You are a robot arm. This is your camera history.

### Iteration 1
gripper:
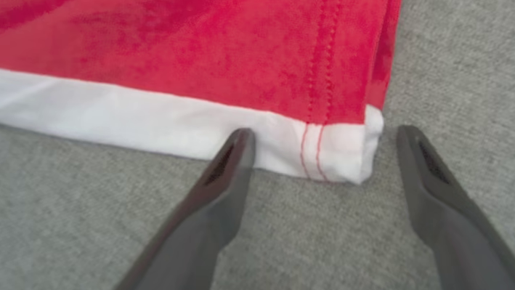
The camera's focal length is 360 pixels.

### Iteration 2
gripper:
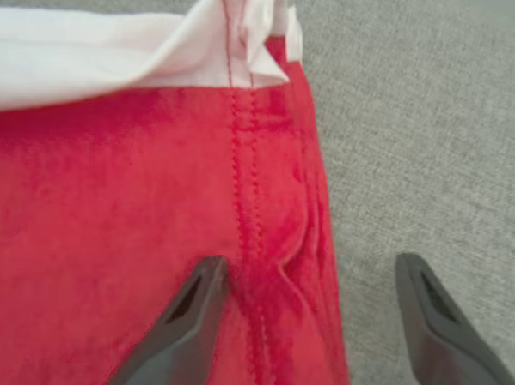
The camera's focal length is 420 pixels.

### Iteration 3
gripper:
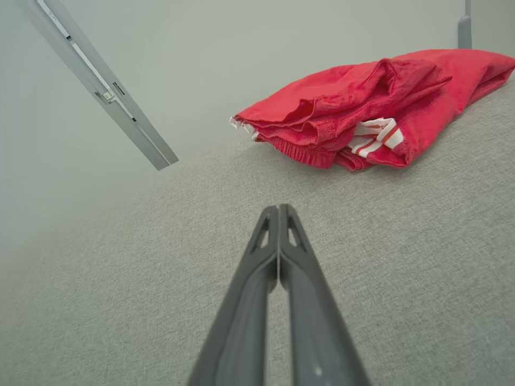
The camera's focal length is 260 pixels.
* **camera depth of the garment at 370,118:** 22.3 cm
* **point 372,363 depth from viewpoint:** 14.3 cm
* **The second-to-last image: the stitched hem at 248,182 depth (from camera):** 11.4 cm
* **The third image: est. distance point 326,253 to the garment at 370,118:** 12.2 cm
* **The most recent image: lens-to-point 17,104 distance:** 66.1 cm
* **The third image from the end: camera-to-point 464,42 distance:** 9.2 cm
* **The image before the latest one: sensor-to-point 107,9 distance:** 13.6 cm
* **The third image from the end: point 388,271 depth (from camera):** 8.6 cm
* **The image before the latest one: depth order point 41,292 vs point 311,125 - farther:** Point 311,125
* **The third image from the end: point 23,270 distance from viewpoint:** 11.4 cm
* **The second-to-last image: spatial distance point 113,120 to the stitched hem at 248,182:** 4.1 cm
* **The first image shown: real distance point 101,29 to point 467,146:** 11.3 cm
